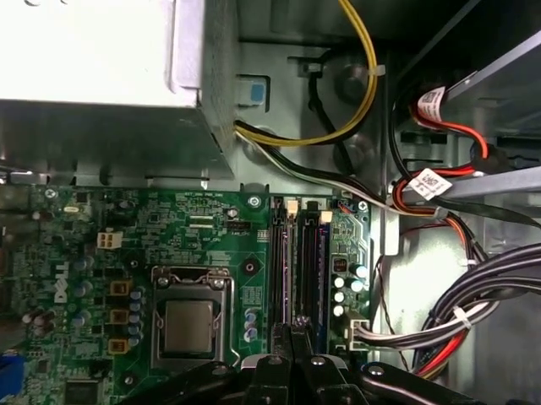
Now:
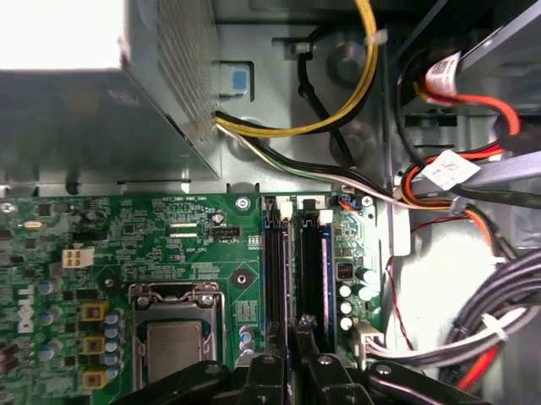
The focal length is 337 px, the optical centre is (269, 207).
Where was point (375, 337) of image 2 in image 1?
[363, 323]
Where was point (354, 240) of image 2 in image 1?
[350, 238]
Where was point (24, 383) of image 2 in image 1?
[56, 346]
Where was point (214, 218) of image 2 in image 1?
[229, 212]
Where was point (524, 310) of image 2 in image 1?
[487, 303]
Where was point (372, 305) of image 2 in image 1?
[362, 297]
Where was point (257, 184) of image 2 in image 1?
[267, 185]
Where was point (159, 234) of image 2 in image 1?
[180, 224]
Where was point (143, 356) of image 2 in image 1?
[161, 328]
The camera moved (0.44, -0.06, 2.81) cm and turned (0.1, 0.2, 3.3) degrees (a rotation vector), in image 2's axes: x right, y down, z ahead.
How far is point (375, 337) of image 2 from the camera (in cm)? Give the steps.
In image 1: (363, 323)
Lens distortion: small
Corrected for the turn = (363, 323) rotated by (-0.1, -0.2, -3.3) degrees = (368, 318)
Disparity in y = 318 - 337 = -19 px
Pixels from centre = 318 - 207 = 111 px
Depth = (focal length * move down - pixels from centre * move ahead) / disparity = (337 * (-0.06) - 111 * 2.81) / (-19) = (-20.22 - 311.91) / (-19) = -332.13 / (-19) = 17.5 cm
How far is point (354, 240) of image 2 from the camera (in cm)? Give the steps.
In image 1: (350, 238)
Lens distortion: small
Corrected for the turn = (350, 238) rotated by (-0.1, -0.2, -3.3) degrees = (350, 234)
Disparity in y = 234 - 240 = -6 px, too small to triangulate
Depth ≈ 19.6 cm
